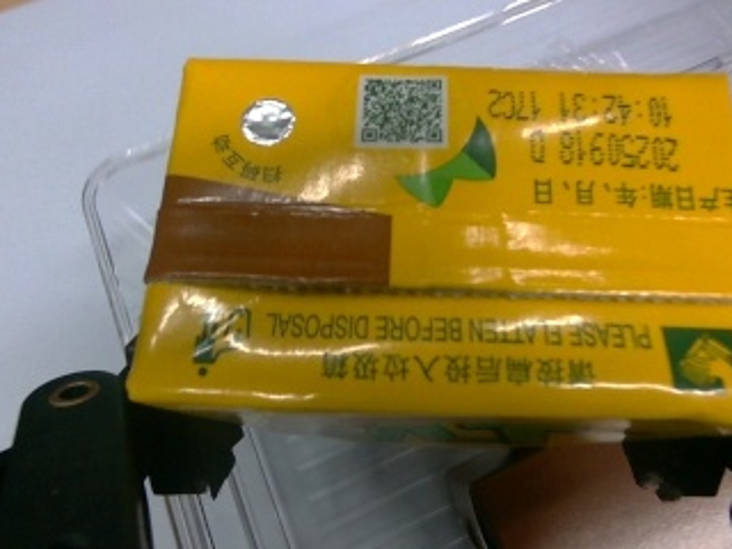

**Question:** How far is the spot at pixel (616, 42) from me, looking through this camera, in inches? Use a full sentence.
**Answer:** The depth of the spot at pixel (616, 42) is 8.9 in.

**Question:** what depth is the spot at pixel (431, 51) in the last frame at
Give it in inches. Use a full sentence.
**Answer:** The z-distance from the camera to the spot at pixel (431, 51) in the last frame is 9.1 in.

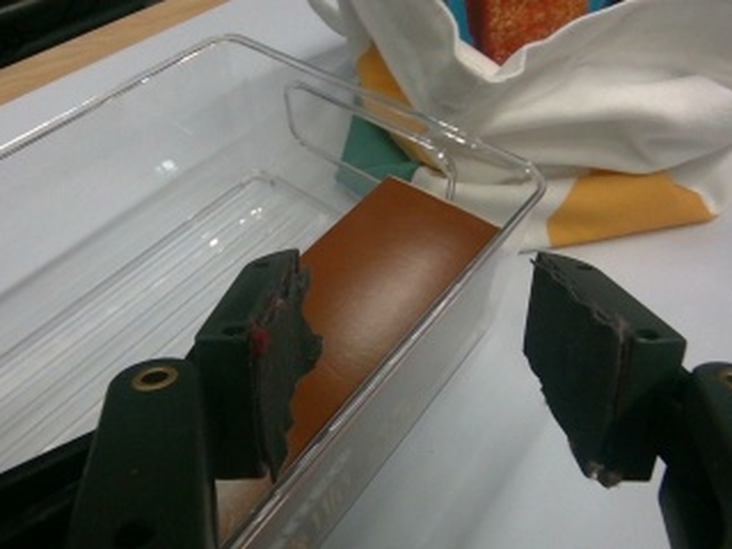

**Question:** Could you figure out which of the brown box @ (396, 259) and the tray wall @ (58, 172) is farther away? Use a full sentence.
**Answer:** Depth comparison of the brown box @ (396, 259) and the tray wall @ (58, 172): the farther is the tray wall.

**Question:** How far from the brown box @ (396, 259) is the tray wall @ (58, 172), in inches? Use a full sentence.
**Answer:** The distance separating the tray wall @ (58, 172) and the brown box @ (396, 259) is roughly 5.5 in.

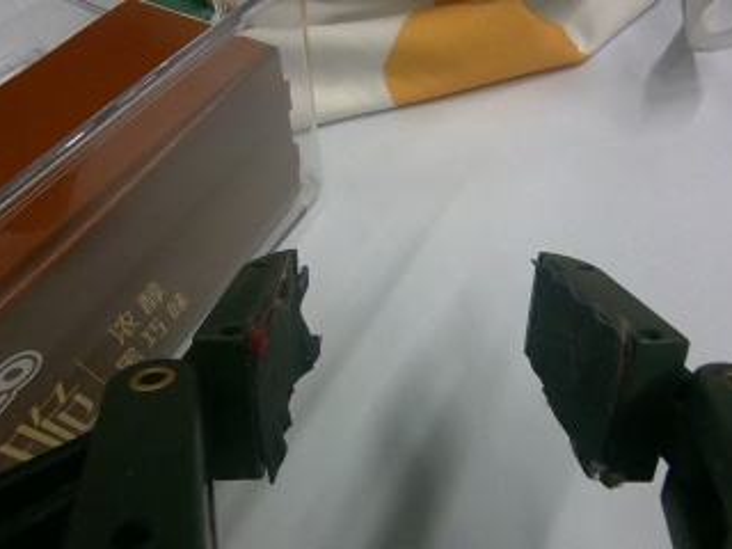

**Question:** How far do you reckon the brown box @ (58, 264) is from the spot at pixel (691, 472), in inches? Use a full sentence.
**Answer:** The straight-line distance between the brown box @ (58, 264) and the spot at pixel (691, 472) is 4.2 in.

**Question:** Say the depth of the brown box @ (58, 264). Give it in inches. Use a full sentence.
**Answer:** From the lens, the brown box @ (58, 264) is about 3.6 in away.

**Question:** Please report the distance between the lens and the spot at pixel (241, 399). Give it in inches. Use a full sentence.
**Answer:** Relative to the camera, the spot at pixel (241, 399) sits at a depth of 2.8 in.

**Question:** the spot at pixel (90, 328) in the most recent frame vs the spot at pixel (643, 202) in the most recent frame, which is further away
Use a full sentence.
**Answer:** Of the spot at pixel (90, 328) in the most recent frame and the spot at pixel (643, 202) in the most recent frame, the one sitting further away is the spot at pixel (643, 202) in the most recent frame.

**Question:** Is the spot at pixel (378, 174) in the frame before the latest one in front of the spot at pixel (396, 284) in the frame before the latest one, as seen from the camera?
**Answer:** no

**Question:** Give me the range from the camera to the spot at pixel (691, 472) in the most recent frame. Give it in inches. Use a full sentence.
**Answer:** The estimated depth of the spot at pixel (691, 472) in the most recent frame from the camera is 2.6 in.

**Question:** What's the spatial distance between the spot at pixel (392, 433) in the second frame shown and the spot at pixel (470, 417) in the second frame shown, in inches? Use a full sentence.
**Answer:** A string stretched from the spot at pixel (392, 433) in the second frame shown to the spot at pixel (470, 417) in the second frame shown would measure 1.6 in.

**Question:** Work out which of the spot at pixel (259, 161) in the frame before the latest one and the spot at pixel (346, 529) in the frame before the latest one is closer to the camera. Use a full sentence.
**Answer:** The spot at pixel (259, 161) in the frame before the latest one and the spot at pixel (346, 529) in the frame before the latest one differ in depth, and the closer of them is the spot at pixel (346, 529) in the frame before the latest one.

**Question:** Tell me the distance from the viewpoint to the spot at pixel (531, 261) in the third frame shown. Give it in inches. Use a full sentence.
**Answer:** From where the picture was taken, the spot at pixel (531, 261) in the third frame shown is about 6.4 in away.

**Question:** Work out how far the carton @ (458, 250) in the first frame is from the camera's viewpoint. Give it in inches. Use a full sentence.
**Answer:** The carton @ (458, 250) in the first frame lies at roughly 2.6 in from the camera.

